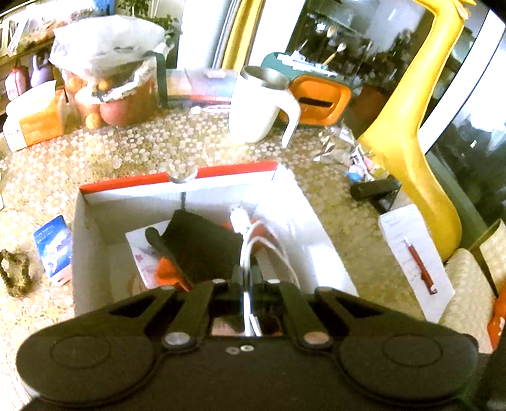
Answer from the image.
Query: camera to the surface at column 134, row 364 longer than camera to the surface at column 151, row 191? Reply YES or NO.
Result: NO
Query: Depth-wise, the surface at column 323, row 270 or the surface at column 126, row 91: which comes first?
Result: the surface at column 323, row 270
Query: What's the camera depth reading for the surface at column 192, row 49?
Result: 129.2 centimeters
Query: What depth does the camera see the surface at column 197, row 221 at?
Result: 22.9 centimeters
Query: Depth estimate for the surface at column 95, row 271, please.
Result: 17.8 centimeters
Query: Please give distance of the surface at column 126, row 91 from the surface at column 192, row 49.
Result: 136.2 centimeters
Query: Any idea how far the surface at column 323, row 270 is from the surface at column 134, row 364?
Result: 18.5 centimeters
